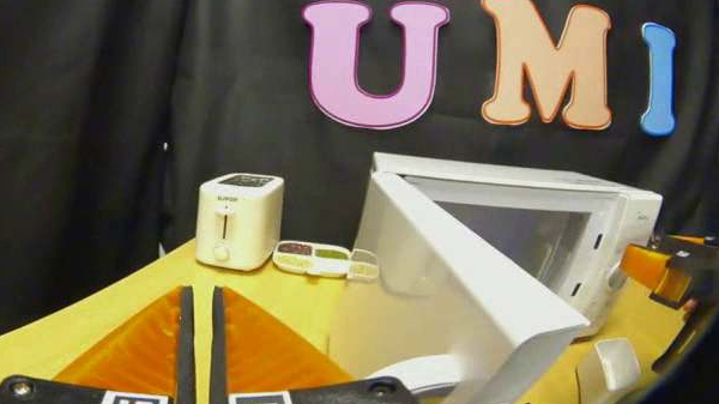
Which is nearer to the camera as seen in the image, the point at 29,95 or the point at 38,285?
the point at 29,95

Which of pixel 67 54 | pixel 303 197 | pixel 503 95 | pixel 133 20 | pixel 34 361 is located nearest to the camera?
pixel 34 361

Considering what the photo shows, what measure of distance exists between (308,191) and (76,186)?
0.474 meters

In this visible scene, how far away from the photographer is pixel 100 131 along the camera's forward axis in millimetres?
548

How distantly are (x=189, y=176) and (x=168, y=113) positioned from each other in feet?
0.561

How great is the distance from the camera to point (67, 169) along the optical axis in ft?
1.583

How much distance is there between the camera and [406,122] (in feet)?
2.504

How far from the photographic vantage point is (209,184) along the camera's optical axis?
0.596 m

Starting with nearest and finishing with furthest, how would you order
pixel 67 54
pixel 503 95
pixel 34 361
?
pixel 34 361
pixel 67 54
pixel 503 95

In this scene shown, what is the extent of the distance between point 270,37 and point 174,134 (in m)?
0.329

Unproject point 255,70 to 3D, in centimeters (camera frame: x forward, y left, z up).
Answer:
(76.1, 21.6, 32.4)

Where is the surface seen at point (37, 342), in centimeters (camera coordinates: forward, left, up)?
(28.0, 30.5, -19.9)

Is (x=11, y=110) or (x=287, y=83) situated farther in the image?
(x=287, y=83)

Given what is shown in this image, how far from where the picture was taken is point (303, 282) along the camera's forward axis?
0.626 meters

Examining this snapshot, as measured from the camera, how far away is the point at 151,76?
647mm

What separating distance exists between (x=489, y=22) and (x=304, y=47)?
40.7 centimetres

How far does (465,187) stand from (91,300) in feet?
1.571

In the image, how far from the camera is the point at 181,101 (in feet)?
2.435

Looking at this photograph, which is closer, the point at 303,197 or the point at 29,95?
the point at 29,95

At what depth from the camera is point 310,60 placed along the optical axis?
753 millimetres

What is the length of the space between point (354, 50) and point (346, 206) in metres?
0.368

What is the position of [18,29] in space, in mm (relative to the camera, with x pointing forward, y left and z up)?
(318, 457, 262)

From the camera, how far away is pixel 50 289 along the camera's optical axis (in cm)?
49.2
